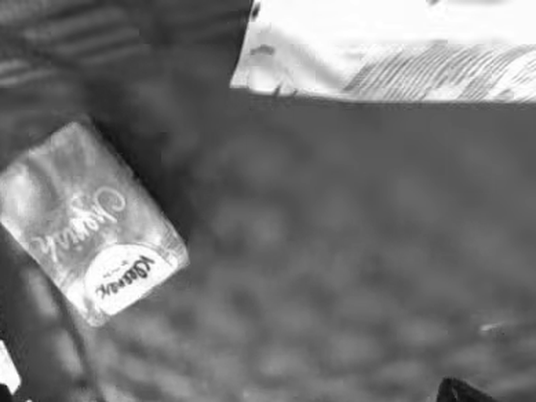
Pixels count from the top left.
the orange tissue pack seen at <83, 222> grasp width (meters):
0.072
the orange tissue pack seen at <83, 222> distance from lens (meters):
0.176
